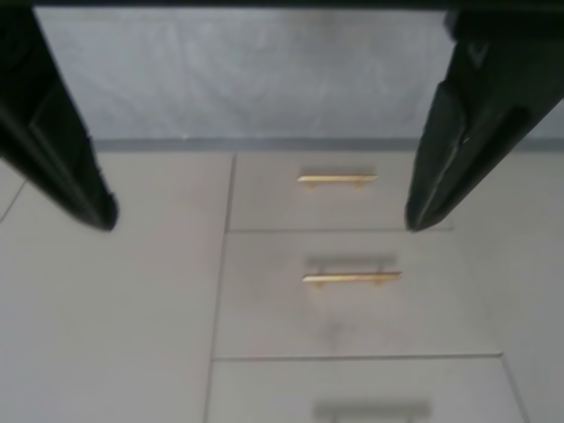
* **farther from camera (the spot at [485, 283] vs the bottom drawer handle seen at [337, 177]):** The bottom drawer handle seen at [337, 177].
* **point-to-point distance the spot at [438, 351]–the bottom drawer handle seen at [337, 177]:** 36.3 centimetres.
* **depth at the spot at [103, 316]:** 56.2 centimetres.
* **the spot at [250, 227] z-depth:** 68.3 centimetres.
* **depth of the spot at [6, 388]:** 49.2 centimetres.
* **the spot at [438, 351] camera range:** 52.1 centimetres.
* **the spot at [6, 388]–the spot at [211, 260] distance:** 31.2 centimetres.
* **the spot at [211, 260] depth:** 63.3 centimetres.
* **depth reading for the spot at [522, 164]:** 81.1 centimetres.
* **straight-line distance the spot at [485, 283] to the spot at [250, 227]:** 39.3 centimetres.
